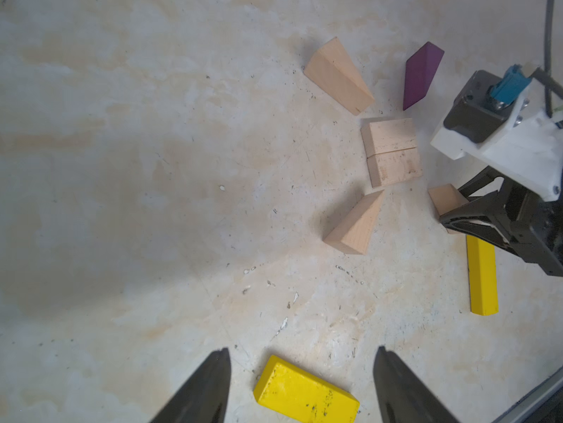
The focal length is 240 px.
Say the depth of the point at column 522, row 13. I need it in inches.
14.6
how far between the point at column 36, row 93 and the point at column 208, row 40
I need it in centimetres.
11.4
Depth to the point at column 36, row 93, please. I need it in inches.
6.0
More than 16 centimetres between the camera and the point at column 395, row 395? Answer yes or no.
No.
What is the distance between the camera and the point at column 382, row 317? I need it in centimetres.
22.5
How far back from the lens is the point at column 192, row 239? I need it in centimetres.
17.4
